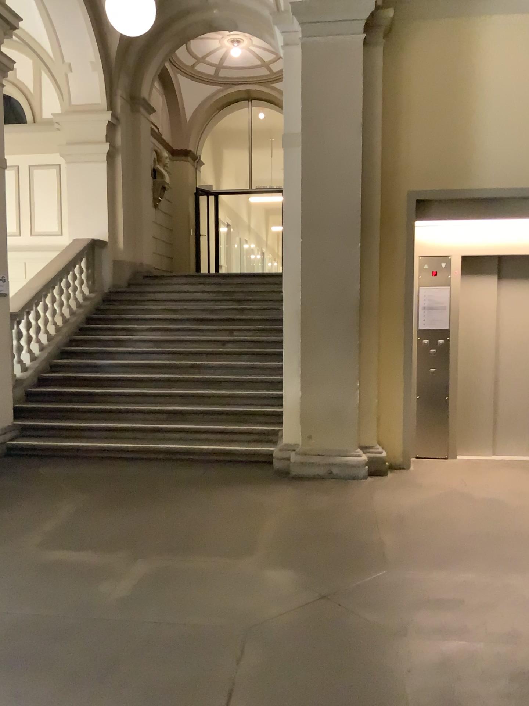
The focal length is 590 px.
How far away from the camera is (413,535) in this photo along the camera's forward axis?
4.00 metres

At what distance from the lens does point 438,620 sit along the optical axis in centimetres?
293

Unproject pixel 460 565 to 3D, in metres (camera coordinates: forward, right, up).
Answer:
(3.54, 1.19, -1.32)

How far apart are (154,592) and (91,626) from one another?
0.41 metres

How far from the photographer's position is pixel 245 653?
266 centimetres

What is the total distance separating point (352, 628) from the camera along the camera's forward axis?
2855 millimetres

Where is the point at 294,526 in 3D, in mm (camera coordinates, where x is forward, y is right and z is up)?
(4172, 223, -1287)

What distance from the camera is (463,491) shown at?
4.93 meters

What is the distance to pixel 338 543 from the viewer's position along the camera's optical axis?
388 cm

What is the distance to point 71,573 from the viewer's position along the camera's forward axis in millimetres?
3439

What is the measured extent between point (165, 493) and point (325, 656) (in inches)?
98.5

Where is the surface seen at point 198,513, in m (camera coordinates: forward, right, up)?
(4.45, -0.49, -1.27)

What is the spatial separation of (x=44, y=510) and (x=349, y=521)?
230 cm

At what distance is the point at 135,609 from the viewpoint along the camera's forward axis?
9.99ft

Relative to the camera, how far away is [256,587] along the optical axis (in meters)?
3.28
